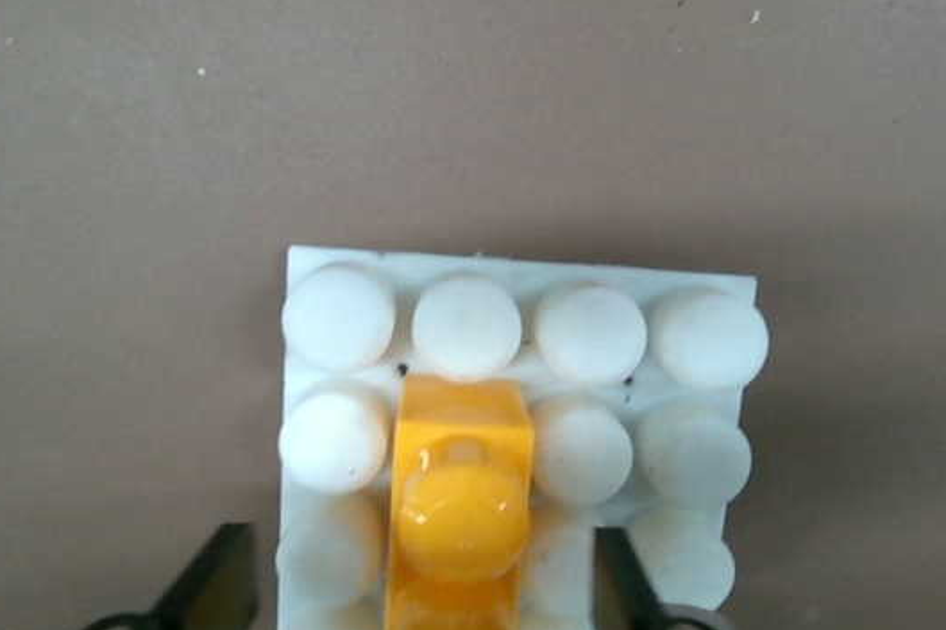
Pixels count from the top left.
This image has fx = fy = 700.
The left/right gap between the gripper fingers and the yellow block measures 10 mm right.
Measured in the wrist cam image, the yellow block's vertical distance from the end effector's aim line is 30 mm up.
